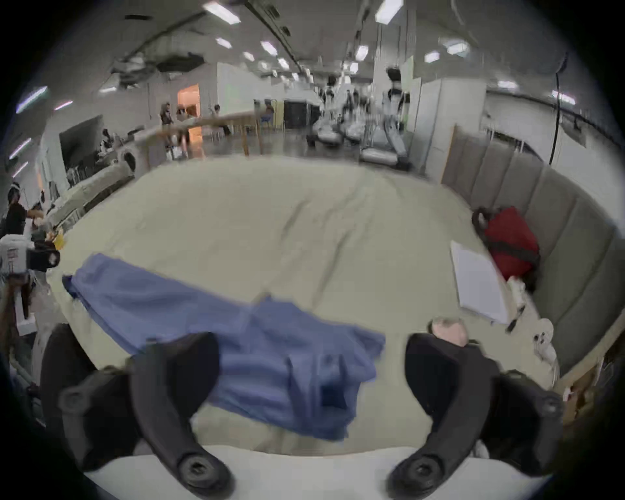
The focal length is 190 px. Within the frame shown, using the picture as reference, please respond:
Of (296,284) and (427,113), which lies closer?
(296,284)

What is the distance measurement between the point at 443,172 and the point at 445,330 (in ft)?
3.29

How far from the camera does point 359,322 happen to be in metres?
0.25

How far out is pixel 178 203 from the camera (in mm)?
497

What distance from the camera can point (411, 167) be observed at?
6.708 feet

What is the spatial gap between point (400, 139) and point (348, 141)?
7.989ft

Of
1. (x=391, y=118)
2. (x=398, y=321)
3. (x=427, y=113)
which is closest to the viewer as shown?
(x=398, y=321)

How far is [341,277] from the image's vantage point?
317 millimetres

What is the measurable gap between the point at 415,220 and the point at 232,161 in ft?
3.12

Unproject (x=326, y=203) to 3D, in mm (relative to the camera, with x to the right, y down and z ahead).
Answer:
(40, -135, 525)

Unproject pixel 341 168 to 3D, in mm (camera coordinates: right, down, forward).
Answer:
(140, -403, 845)

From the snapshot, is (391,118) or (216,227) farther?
(391,118)

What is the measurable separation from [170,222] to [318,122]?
3.69 metres

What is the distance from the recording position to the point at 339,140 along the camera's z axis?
3.22m

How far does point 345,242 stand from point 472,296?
0.30 m

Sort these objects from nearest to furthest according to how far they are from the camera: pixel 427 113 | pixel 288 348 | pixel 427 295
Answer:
1. pixel 288 348
2. pixel 427 295
3. pixel 427 113

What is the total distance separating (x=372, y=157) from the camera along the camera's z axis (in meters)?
2.06

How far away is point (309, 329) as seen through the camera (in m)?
0.22

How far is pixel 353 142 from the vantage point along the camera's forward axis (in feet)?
13.23

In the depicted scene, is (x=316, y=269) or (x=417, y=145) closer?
(x=316, y=269)

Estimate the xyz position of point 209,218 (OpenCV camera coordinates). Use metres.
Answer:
(-0.268, -0.082, 0.431)

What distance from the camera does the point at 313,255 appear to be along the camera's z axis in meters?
0.35

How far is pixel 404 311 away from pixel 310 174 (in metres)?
0.64
